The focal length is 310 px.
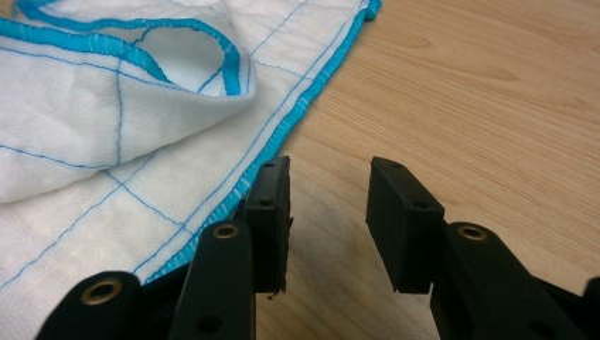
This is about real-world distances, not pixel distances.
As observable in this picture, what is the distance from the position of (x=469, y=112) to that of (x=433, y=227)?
0.107 metres

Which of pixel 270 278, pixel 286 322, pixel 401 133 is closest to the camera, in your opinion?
pixel 270 278

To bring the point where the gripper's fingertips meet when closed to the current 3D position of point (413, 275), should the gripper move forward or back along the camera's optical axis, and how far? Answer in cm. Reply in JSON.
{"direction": "back", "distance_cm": 3.9}

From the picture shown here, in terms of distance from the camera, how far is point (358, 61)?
17.2cm

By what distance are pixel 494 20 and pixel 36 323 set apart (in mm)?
274

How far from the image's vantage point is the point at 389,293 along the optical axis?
4.16 inches

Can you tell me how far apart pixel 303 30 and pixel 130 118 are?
110mm

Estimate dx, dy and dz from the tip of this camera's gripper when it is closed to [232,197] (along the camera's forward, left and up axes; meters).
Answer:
(0.010, 0.035, -0.005)

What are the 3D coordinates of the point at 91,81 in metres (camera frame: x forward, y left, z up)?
(0.120, 0.082, 0.035)

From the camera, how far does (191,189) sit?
12.4cm

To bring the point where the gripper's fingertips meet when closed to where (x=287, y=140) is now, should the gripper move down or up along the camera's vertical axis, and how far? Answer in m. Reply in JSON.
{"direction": "up", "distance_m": 0.020}

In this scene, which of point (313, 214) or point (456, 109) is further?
point (456, 109)

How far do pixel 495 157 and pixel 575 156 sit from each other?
38 mm

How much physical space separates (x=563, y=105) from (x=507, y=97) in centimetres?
2.8

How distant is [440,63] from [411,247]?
13.9 centimetres

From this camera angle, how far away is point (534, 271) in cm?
11.1

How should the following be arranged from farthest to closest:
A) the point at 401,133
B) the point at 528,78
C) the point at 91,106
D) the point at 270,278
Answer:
the point at 528,78, the point at 401,133, the point at 91,106, the point at 270,278

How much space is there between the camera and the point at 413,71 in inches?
6.63

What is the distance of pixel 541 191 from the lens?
0.129 meters

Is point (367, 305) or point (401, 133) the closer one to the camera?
point (367, 305)

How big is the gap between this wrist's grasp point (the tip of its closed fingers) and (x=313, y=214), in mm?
14

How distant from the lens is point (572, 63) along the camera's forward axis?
0.176 metres

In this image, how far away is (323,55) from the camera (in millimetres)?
170

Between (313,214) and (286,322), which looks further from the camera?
(313,214)

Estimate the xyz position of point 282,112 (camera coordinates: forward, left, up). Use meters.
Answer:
(0.146, 0.008, 0.027)

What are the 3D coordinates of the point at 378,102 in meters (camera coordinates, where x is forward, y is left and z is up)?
(0.155, -0.040, 0.034)

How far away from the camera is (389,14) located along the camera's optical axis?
198 mm
